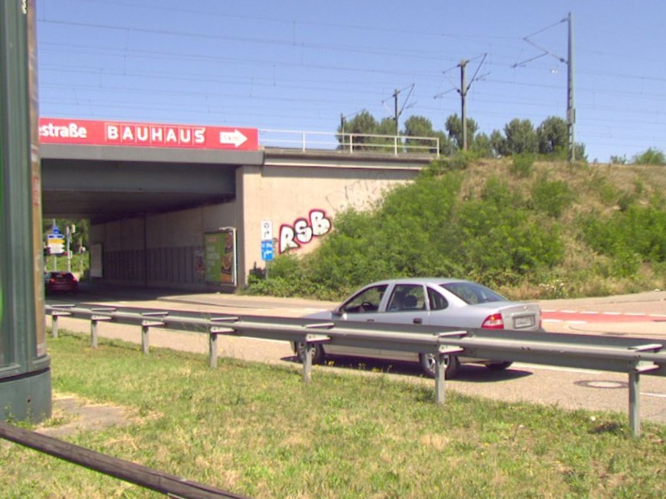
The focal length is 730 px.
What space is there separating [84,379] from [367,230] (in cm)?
2605

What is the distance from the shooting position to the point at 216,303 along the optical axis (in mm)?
32341

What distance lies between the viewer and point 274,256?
3514 cm

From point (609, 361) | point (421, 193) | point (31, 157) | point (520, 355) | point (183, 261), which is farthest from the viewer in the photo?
point (183, 261)

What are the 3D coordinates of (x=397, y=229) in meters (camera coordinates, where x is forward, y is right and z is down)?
(31.20, 2.72, -0.80)

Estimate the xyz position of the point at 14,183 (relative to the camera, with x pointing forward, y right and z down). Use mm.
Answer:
(6189, -2706, -544)

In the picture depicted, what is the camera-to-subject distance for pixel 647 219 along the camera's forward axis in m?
34.9

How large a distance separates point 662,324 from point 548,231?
1391 centimetres

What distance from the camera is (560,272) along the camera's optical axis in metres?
29.2

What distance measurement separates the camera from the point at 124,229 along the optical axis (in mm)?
51404

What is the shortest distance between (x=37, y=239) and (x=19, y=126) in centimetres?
98

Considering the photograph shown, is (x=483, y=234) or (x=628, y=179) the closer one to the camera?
(x=483, y=234)

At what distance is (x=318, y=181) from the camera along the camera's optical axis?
1438 inches

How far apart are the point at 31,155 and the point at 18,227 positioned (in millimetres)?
675

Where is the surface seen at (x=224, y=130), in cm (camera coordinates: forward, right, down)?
(3438, -508, -541)

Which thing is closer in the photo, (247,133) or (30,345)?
(30,345)

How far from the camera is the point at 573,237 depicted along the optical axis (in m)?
32.9

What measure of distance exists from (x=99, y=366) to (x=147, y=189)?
25.4 metres

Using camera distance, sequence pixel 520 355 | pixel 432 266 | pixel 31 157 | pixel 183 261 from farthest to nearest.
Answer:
pixel 183 261, pixel 432 266, pixel 520 355, pixel 31 157

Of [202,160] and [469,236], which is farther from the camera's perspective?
[202,160]

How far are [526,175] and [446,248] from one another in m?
9.95

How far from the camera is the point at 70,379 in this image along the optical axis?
867 cm

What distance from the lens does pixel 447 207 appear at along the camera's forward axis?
3276 centimetres
